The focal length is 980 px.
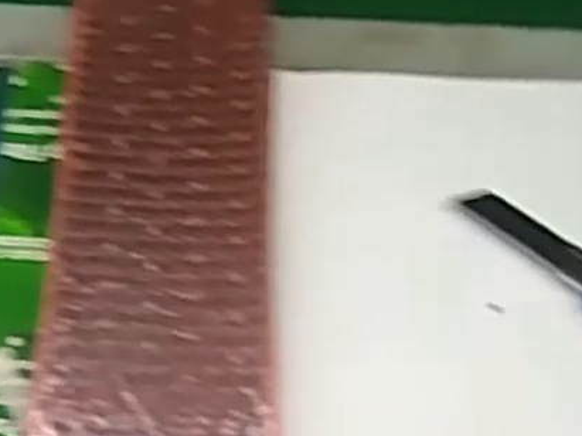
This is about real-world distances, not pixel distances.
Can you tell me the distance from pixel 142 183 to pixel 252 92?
0.246 feet

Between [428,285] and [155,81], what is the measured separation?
168mm

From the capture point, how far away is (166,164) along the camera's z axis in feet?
1.51

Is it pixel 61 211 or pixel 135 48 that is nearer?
pixel 61 211

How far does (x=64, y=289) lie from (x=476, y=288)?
195 mm

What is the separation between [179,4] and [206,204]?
0.12 m

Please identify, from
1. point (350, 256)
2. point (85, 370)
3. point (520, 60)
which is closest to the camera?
point (85, 370)

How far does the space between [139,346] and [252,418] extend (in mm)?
57

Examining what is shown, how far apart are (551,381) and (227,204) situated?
170 millimetres

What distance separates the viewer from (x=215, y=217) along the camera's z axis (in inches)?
17.52

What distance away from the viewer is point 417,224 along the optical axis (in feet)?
1.62

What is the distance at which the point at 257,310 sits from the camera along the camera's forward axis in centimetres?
42.8

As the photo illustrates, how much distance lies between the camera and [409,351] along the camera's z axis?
1.607 ft

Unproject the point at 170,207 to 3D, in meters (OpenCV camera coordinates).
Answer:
(-0.056, -0.005, 0.447)

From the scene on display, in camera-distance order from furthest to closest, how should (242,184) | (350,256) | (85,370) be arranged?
(350,256)
(242,184)
(85,370)

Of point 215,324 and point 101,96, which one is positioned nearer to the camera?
point 215,324

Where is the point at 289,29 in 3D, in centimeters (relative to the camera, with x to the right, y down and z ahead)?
(-0.2, -10.6, 55.6)

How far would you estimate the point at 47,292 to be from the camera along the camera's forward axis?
420mm

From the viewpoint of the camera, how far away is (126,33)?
0.50 m

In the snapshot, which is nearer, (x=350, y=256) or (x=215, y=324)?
(x=215, y=324)

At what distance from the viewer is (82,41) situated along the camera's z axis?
0.50 meters

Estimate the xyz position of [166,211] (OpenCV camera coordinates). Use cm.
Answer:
(-5.7, -0.3, 44.6)

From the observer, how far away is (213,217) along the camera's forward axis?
445mm
